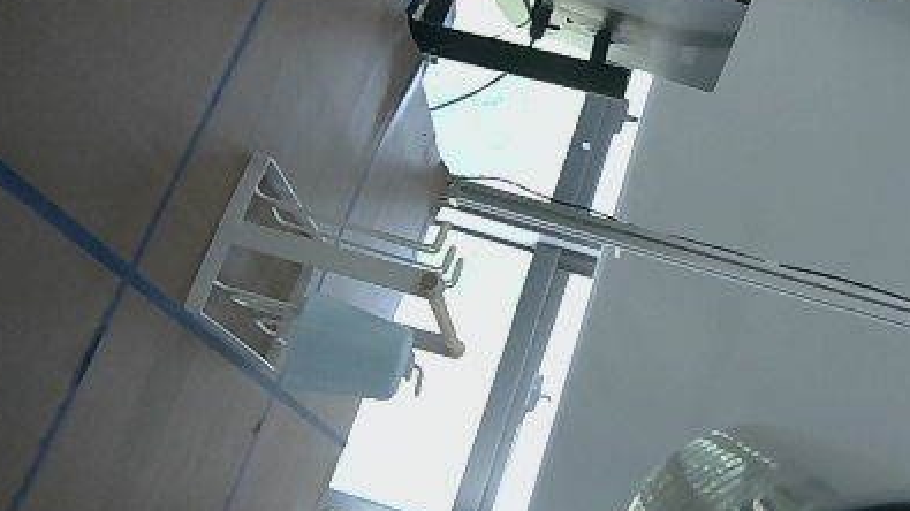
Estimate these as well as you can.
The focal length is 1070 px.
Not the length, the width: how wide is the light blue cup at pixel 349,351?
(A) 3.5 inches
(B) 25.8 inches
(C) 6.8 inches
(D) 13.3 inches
A
